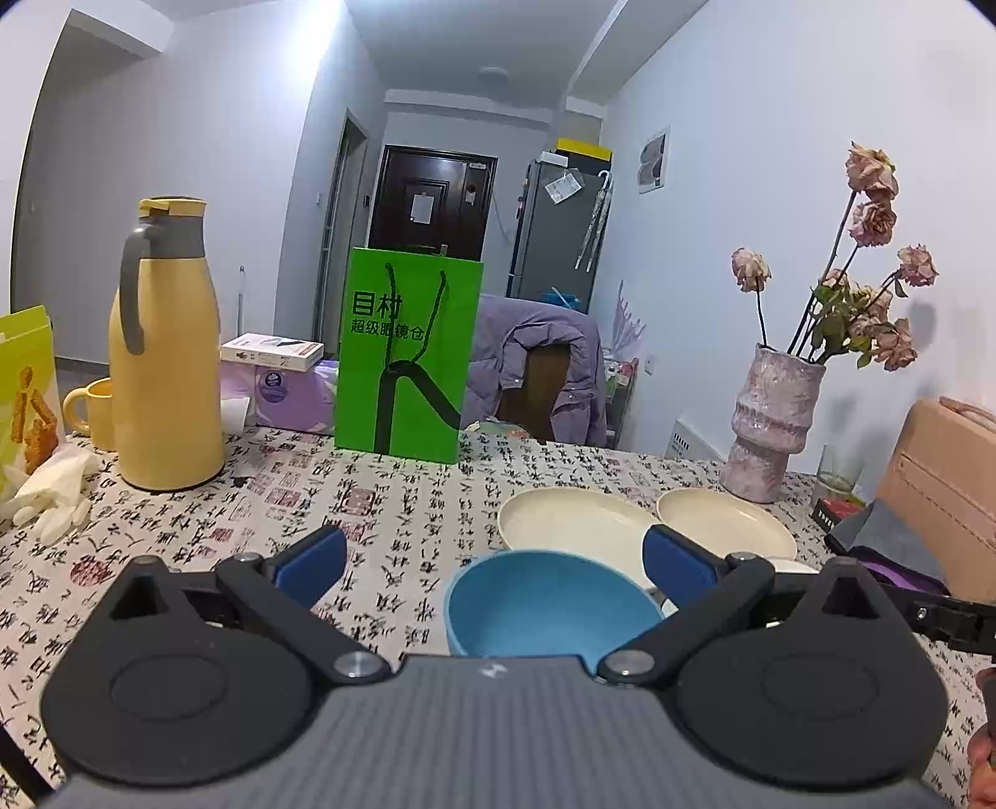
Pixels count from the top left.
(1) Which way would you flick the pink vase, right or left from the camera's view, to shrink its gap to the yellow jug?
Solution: left
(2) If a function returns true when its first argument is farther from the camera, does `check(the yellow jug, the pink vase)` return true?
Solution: no
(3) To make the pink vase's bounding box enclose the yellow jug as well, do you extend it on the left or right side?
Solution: left
